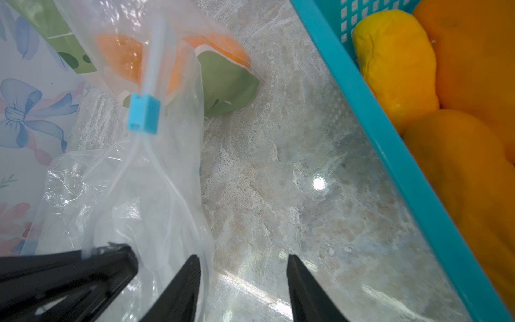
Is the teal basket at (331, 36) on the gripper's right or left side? right
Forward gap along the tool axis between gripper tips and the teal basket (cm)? 9.0
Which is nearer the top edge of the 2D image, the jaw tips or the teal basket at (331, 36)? the teal basket at (331, 36)
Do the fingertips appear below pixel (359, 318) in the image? no
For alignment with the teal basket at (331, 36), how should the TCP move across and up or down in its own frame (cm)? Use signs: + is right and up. (6.0, 10.5)
